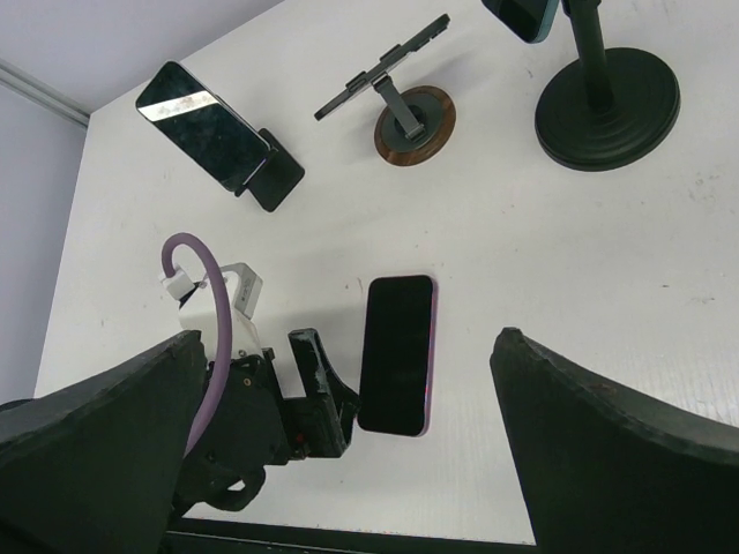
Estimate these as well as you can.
forward end effector travel left to the phone stand at (610, 98) = 0.30 meters
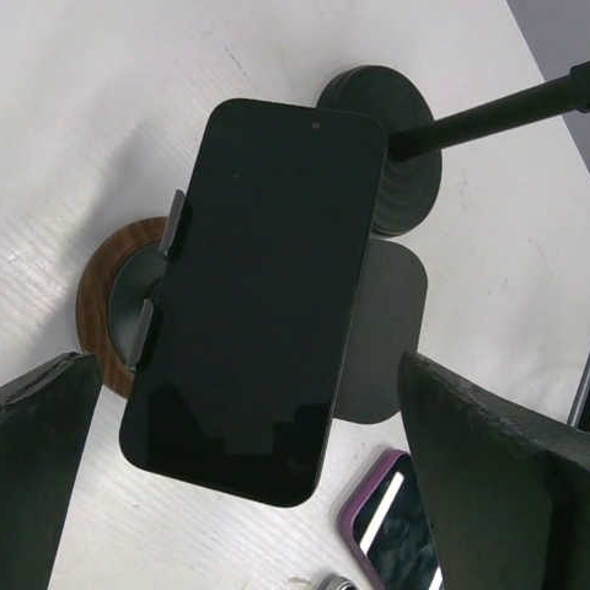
forward end effector travel left to the black phone at (229, 406) = 0.01 meters
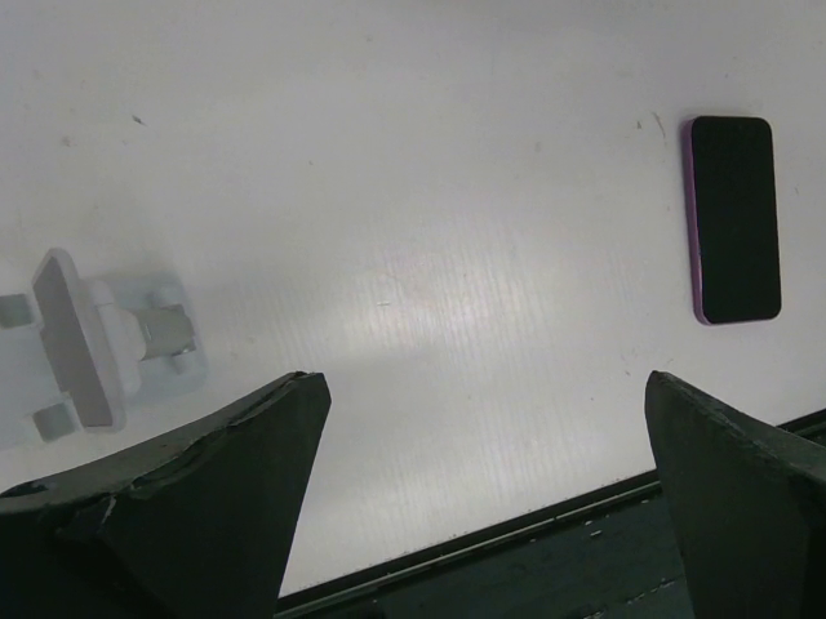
forward end effector travel left to the phone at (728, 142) = 0.27 meters
